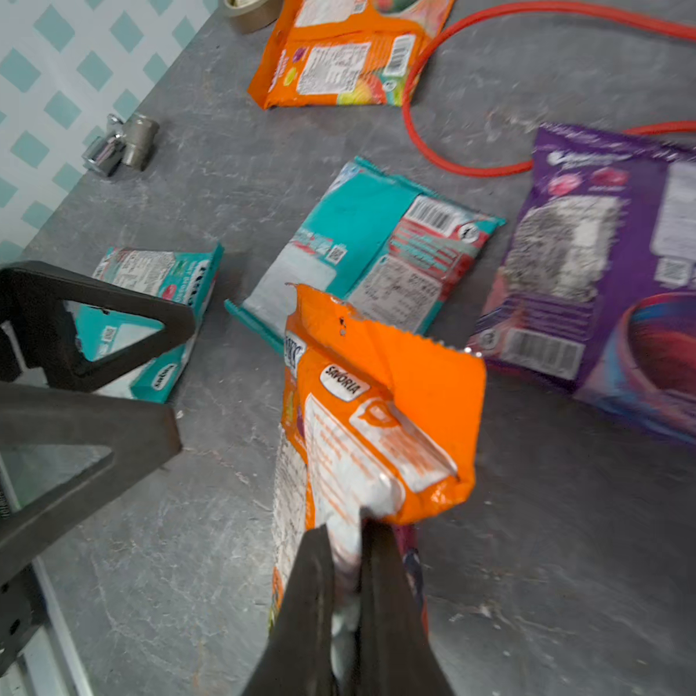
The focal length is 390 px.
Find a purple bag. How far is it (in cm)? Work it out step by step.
Location: (633, 308)
Opposite edges: (613, 413), (673, 145)
Apparent size = √((673 − 613)² + (413 − 145)²) = 275 px
Physical size ≈ 14.7 cm
Distance from the camera = focal length × physical size ÷ apparent size = 390 × 14.7 ÷ 275 = 20.8 cm
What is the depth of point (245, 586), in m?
0.245
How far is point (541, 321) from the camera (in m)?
0.211
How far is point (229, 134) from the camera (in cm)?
39.9
